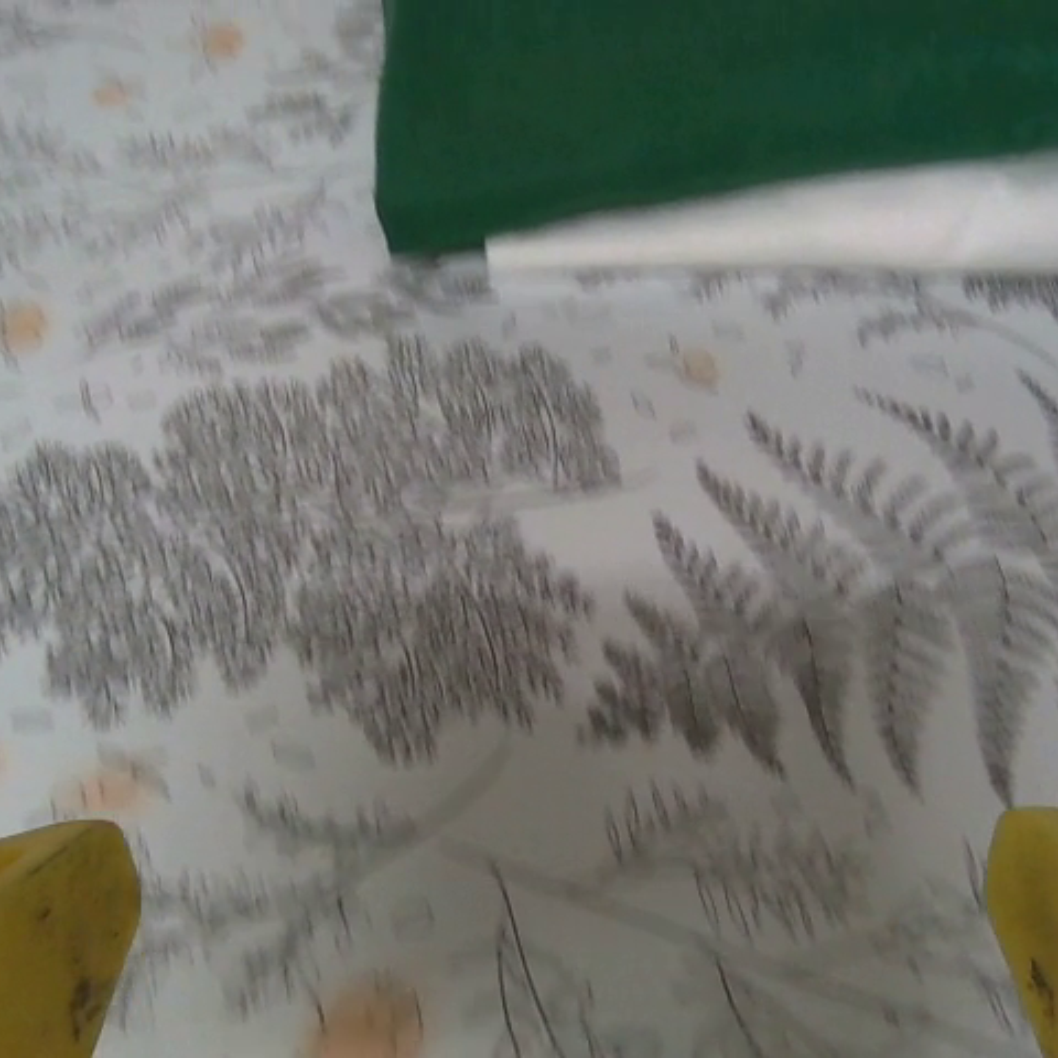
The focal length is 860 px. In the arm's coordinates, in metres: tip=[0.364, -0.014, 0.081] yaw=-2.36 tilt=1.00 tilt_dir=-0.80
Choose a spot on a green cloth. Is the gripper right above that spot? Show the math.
Green cloth: at (530, 111)
Going straight down, the gripper lands at: (558, 936)
Gap right in the picture ~ -0.004 m
Gap up in the picture ~ 0.180 m
Picture right, in the arm's axes = (cos(yaw), sin(yaw)) = (cos(-2.36), sin(-2.36)) = (-0.710, -0.704)
Picture up, in the arm's axes = (-sin(yaw), cos(yaw)) = (0.704, -0.710)
Move = gap right * picture right + gap up * picture up = -0.004 * (-0.710, -0.704) + 0.180 * (0.704, -0.710) = (0.130, -0.125) m
New position = tip + move = (0.364, -0.014) + (0.130, -0.125) = (0.494, -0.139) m
Distance to move = sqrt(0.130**2 + (-0.125)**2) = 0.180 m
Lined up (within 0.02 m)? 0.180 >= 0.02, so no
